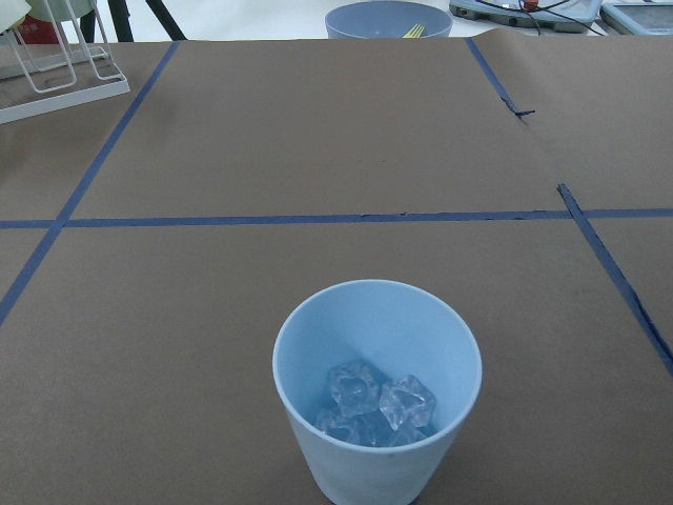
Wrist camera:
Quick check: the ice near <405, 400> wider than 0.48 inches? yes
What's the camera depth reading for the bowl near <363, 20> in inches? 32.3 inches
Guess how far the ice near <405, 400> is from the lens. [inches] 9.0 inches
Not the pixel distance, the real one: how far is the ice near <405, 400> from the bowl near <363, 20> in inches? 29.6 inches
